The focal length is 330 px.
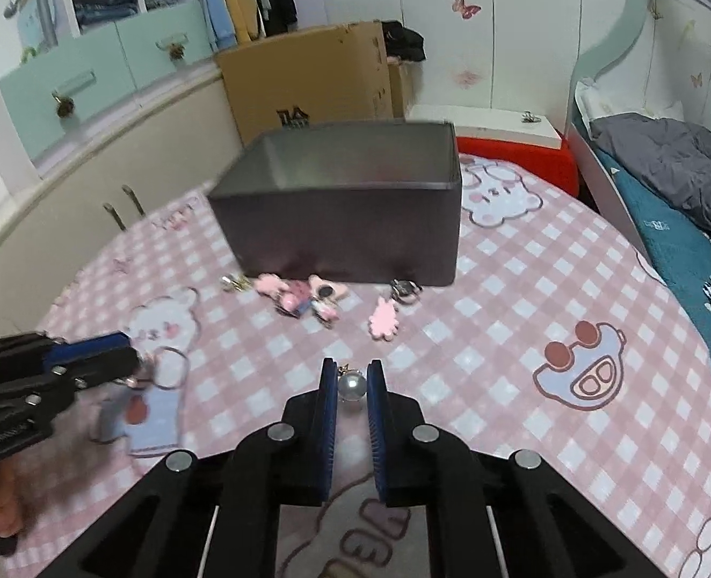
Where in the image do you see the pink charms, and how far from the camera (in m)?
(308, 297), 0.201 m

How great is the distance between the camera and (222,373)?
17.1 cm

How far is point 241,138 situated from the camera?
3.178 ft

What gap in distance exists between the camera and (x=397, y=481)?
6.2 centimetres

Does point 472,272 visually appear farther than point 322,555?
Yes

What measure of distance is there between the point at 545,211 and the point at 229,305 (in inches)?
9.44

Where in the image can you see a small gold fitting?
(345, 369)

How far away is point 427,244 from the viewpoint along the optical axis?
170 millimetres

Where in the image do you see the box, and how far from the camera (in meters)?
(346,217), 0.167 meters

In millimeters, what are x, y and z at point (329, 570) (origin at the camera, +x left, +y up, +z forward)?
(10, -114, 98)

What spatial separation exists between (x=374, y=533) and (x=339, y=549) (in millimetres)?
16

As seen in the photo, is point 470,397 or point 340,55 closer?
point 470,397

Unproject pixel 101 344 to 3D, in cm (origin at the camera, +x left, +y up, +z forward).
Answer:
(14.6, -3.2, 14.8)

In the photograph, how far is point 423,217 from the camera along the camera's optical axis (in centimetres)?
15.8

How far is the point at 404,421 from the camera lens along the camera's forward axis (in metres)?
0.08

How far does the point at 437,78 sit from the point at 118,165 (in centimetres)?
130.4

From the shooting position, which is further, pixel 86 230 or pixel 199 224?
pixel 86 230

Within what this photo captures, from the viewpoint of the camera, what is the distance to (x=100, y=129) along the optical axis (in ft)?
1.94

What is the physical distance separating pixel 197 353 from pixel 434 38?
1510mm

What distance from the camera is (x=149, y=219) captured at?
310 millimetres
